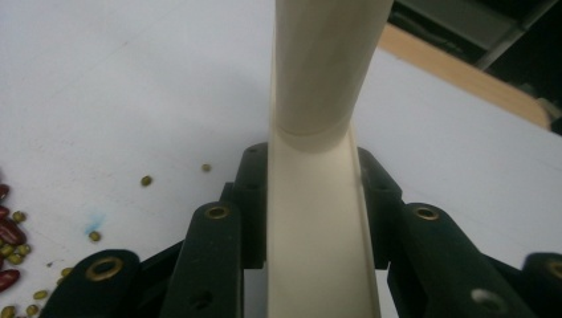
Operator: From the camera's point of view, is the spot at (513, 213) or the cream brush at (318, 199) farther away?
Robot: The spot at (513, 213)
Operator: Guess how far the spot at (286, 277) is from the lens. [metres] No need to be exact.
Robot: 0.07 m
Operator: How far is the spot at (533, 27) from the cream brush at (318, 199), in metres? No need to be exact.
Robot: 1.71 m
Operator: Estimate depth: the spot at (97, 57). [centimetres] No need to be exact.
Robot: 20 cm
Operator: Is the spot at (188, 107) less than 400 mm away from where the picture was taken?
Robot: Yes
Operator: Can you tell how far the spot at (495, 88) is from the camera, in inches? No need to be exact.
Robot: 14 in
